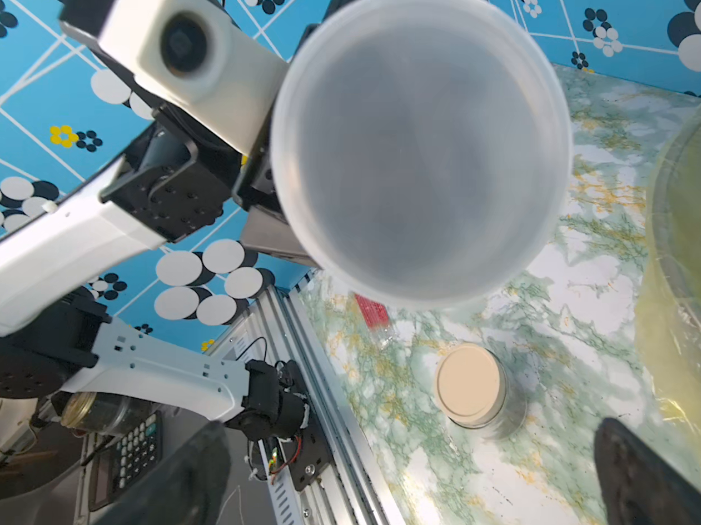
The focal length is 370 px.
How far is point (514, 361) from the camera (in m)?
0.50
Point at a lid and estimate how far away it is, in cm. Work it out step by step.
Pixel: (470, 383)
Edge pixels: (442, 410), (498, 362)
Span in pixels = √((498 - 442)² + (410 - 362)²) = 74 px
True span ≈ 7.7 cm
Depth = focal length · true span / span in pixels = 370 · 7.7 / 74 = 38.5 cm
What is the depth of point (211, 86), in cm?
14.9
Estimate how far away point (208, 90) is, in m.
0.15
